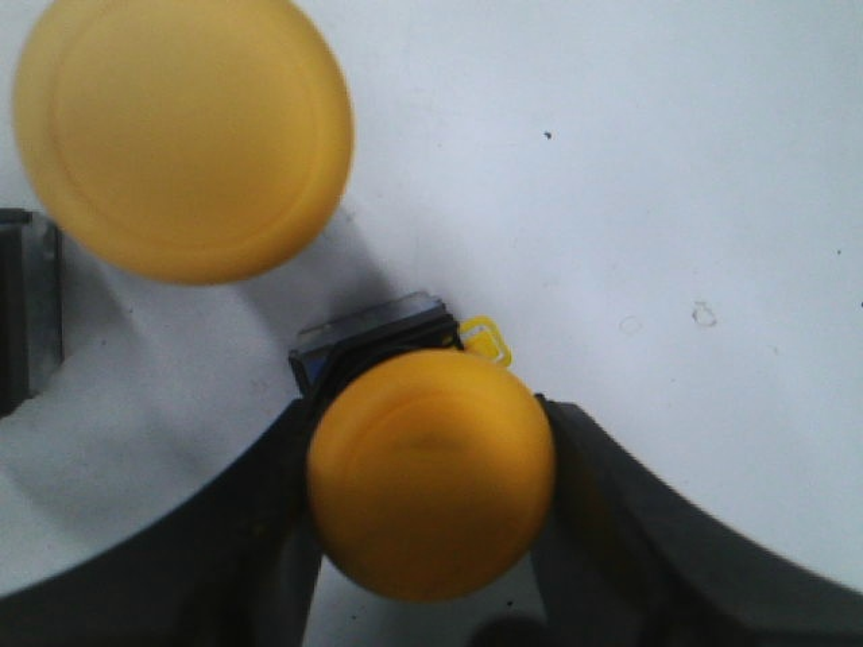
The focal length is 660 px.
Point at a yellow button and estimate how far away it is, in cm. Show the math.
Location: (432, 472)
Edges: (431, 349), (431, 601)
Span in pixels = 601 - 349 = 252 px
Physical span ≈ 3.8 cm
Distance = focal length × physical span / span in pixels = 660 × 3.8 / 252 = 10.0 cm
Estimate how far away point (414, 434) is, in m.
0.10
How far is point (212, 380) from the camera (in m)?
0.16
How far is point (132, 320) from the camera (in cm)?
15.1
